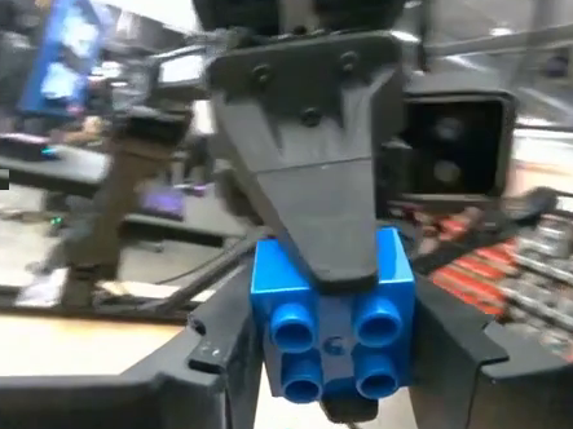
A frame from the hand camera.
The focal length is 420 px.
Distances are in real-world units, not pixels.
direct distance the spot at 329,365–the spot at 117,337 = 64.1 centimeters
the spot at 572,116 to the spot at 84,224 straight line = 562.5 centimeters
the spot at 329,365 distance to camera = 9.3 centimeters
